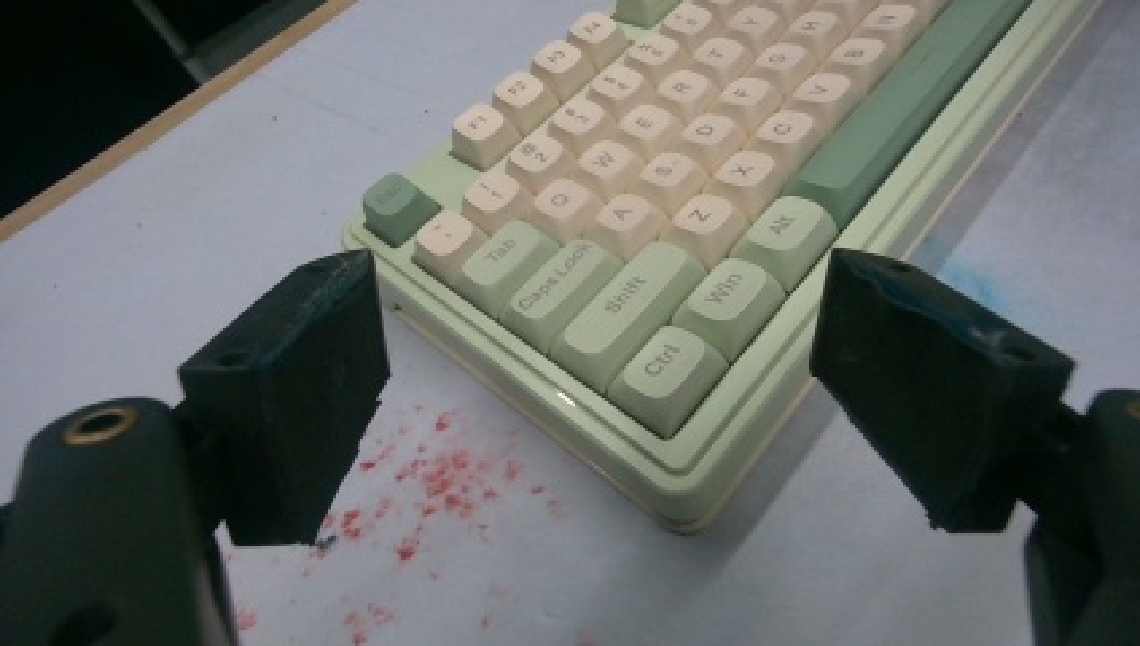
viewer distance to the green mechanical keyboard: 152 mm
